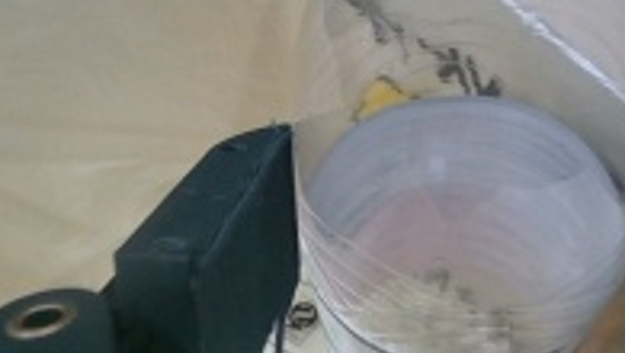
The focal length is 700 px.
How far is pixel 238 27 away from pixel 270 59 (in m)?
0.019

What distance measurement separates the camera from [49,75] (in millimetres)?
196

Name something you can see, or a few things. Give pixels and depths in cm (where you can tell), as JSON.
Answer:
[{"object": "cream bin", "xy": [11, 110], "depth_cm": 19.7}, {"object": "clear plastic bottle", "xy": [491, 62]}]

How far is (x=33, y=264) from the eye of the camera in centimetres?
23.6

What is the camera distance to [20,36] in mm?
184

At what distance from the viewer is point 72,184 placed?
0.738ft

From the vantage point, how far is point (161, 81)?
21.9 centimetres

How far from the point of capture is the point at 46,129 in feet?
0.680

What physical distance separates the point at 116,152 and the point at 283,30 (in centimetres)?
6.3

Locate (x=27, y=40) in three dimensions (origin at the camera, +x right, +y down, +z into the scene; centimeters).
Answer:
(-6.9, -3.4, 18.6)

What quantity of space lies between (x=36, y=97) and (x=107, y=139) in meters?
0.028

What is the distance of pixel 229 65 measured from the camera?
0.229m

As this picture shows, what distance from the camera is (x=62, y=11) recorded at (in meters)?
0.186

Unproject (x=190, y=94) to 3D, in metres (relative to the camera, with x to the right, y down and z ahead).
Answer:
(-0.037, -0.026, 0.229)
